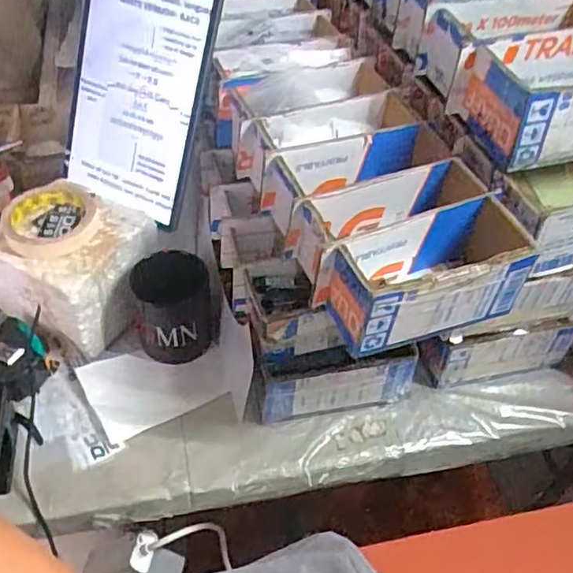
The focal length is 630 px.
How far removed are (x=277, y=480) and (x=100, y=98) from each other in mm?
445

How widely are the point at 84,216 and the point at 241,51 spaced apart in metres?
0.245

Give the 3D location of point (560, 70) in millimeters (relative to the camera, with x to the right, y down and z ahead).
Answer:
(263, -207, 606)

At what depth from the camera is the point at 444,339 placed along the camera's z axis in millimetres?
617

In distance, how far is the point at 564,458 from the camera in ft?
2.530

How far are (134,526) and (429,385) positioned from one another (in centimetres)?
34.1

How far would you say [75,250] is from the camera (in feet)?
2.092

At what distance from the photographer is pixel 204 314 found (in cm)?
64.8

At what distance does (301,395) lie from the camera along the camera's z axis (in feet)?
1.992

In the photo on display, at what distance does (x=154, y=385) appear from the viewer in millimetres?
660

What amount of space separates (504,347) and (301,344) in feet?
0.731

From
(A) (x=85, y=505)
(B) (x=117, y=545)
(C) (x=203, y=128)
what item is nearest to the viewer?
(A) (x=85, y=505)

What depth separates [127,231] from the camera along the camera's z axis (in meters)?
0.670

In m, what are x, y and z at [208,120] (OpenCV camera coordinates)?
(-0.090, -0.193, 0.732)

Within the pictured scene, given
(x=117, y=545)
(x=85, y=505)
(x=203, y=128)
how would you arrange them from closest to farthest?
1. (x=85, y=505)
2. (x=117, y=545)
3. (x=203, y=128)

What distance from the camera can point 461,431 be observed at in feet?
2.103

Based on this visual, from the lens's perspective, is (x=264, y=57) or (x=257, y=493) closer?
(x=257, y=493)

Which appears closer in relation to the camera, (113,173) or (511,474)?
(113,173)

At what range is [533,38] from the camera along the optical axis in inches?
22.53

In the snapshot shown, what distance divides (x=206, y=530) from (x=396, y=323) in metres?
0.339

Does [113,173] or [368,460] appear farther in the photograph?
[113,173]

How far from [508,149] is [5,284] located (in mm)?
524

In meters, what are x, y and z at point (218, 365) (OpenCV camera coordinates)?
(-0.073, 0.085, 0.680)
